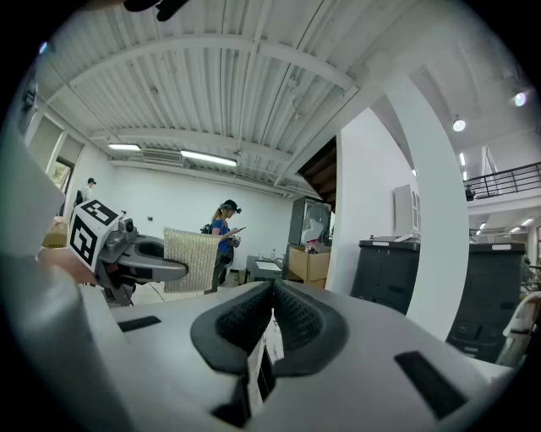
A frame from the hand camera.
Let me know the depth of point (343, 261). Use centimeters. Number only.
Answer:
118.0
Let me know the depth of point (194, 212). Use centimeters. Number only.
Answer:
333.6
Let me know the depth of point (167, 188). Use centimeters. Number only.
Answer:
316.7
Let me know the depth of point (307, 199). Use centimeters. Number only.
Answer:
218.9
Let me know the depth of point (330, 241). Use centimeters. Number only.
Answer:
222.6
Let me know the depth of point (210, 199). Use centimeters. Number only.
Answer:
349.8
